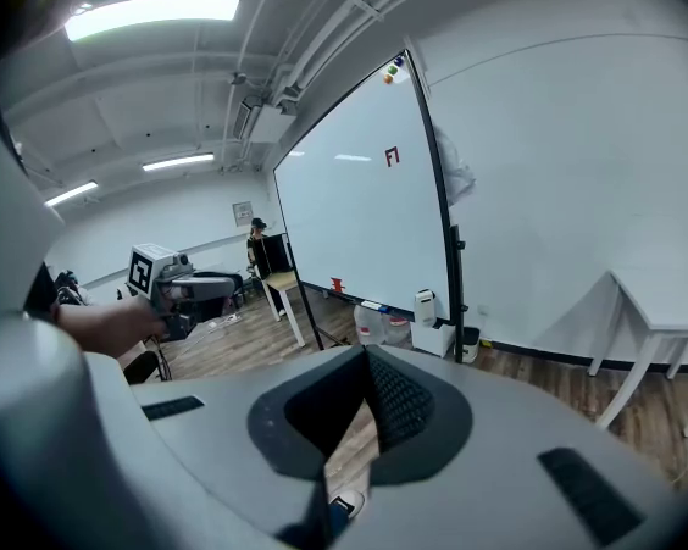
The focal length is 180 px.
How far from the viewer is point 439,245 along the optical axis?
0.500 meters

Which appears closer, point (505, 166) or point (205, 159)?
point (505, 166)

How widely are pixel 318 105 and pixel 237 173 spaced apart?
3210 mm

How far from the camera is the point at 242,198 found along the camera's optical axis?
417.7 centimetres

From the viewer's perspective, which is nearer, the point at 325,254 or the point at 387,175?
the point at 387,175

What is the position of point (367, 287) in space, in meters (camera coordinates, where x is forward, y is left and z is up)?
(0.838, -0.108, -0.057)

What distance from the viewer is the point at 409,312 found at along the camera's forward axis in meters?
0.683

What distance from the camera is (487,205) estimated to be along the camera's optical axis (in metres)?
0.965

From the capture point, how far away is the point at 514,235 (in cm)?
89.4

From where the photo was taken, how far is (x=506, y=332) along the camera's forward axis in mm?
1110

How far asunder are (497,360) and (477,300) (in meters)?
0.512

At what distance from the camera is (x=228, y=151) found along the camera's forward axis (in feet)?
10.340

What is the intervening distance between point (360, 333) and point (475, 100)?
2.123 m

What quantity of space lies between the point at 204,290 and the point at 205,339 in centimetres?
325.4

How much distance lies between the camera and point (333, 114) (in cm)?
62.5

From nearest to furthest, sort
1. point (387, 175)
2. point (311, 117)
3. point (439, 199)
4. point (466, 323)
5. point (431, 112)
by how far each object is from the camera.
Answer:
point (439, 199) → point (387, 175) → point (431, 112) → point (466, 323) → point (311, 117)

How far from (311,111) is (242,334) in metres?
3.408

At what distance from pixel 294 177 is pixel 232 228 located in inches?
157.49

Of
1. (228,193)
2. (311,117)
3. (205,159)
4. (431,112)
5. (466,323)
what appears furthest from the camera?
(228,193)

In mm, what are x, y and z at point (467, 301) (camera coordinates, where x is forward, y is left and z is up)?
(1308, -1001, -237)

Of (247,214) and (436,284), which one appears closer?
(436,284)

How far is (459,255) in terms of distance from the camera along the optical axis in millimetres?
460

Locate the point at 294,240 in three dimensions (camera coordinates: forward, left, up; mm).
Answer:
(1332, 368, 249)
